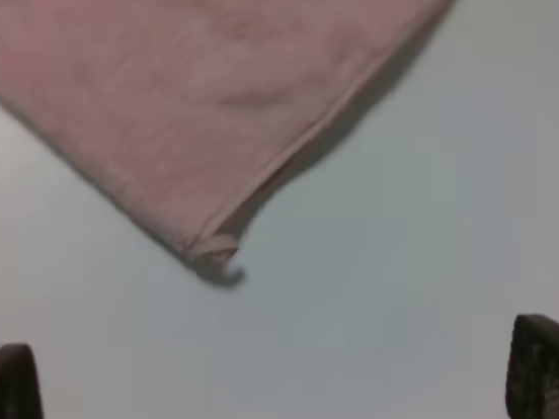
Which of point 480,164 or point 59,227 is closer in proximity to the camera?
point 59,227

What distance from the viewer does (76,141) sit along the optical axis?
0.350 m

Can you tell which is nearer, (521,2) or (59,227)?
(59,227)

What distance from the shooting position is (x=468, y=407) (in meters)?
0.374

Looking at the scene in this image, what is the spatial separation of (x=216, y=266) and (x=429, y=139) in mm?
168

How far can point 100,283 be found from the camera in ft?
1.142

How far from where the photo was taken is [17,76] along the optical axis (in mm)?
358

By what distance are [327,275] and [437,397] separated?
3.81 inches

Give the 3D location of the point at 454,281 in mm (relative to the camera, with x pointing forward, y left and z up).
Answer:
(392, -110, -46)

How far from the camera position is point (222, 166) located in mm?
365

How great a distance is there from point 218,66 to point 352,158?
4.07 inches

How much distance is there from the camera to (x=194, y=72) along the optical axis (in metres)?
0.376

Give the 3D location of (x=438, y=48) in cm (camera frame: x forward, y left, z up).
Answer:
(43.6, -11.2, 11.4)

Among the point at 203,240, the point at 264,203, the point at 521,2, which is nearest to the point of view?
the point at 203,240

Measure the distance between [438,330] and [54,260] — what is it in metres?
0.231

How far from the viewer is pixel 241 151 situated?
0.369 meters

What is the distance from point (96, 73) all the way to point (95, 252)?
10.6 cm

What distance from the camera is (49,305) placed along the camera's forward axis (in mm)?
340

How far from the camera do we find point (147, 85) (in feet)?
1.216

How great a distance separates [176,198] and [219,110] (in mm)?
63

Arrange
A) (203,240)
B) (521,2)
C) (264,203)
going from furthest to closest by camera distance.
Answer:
1. (521,2)
2. (264,203)
3. (203,240)

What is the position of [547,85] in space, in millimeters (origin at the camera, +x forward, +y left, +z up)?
(447, -193, 89)

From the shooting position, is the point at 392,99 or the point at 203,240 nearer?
the point at 203,240
